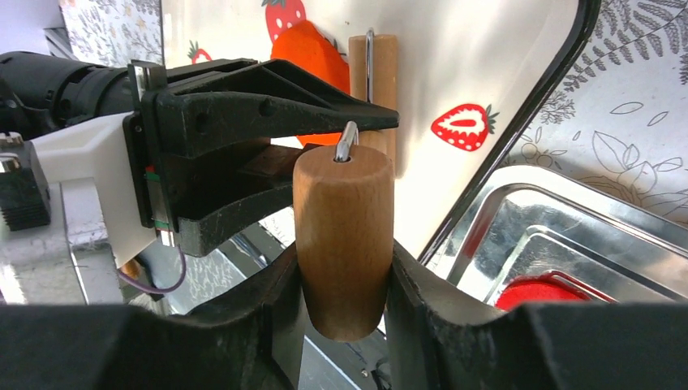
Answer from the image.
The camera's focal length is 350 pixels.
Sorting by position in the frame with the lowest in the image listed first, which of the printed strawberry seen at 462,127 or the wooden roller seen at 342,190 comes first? the wooden roller
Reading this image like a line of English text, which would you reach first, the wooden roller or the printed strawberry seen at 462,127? the wooden roller
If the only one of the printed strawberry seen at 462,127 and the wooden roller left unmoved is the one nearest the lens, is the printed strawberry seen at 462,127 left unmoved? no
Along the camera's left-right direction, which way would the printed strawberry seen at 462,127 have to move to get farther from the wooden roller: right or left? right
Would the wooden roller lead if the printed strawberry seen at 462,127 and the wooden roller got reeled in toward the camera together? yes
